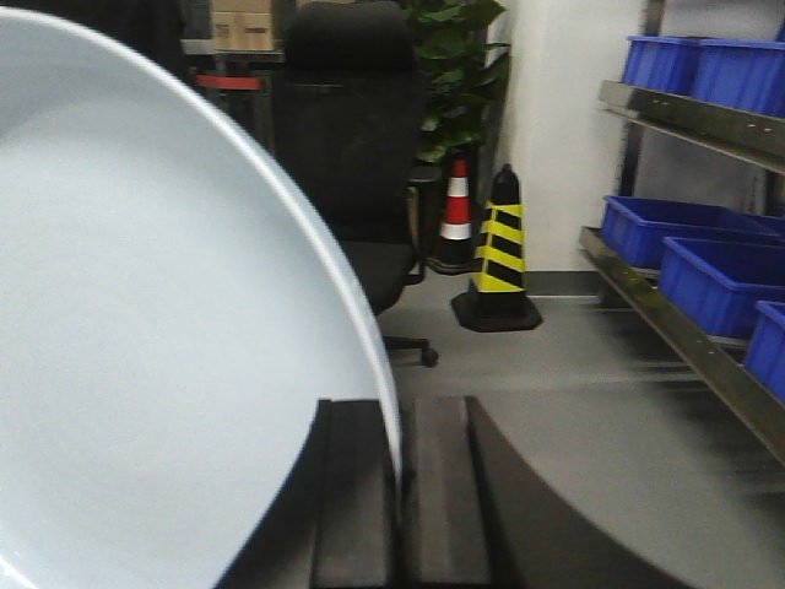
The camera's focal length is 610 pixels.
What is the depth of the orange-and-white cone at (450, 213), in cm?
276.7
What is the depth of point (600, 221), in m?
2.42
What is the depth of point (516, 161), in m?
2.46
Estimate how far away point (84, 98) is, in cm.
14.2
